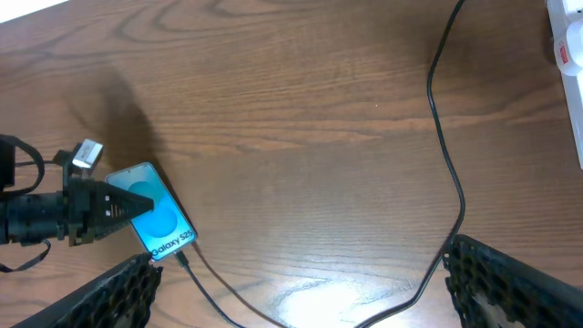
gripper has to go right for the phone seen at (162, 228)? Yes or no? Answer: No
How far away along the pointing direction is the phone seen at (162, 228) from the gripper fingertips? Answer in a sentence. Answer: To be level with the phone seen at (162, 228), the gripper must still advance 27.5 centimeters.
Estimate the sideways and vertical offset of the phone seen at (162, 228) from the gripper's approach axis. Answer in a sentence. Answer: The sideways and vertical offset from the gripper's axis to the phone seen at (162, 228) is 18.4 centimeters to the left and 19.2 centimeters down.
